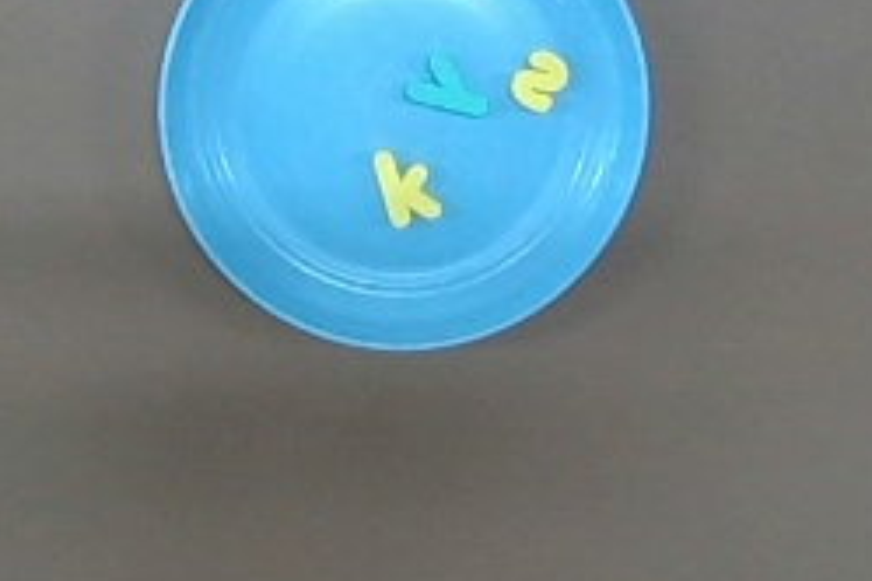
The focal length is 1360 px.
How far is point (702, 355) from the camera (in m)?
0.589
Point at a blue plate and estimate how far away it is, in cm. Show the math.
Pixel: (407, 92)
Edge pixels: (162, 108), (646, 108)
Apparent span = 646 - 162 = 484 px
Physical span ≈ 19.5 cm
Distance = focal length · physical span / apparent span = 1360 · 19.5 / 484 = 54.8 cm
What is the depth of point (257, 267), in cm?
56.0
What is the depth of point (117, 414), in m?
0.591
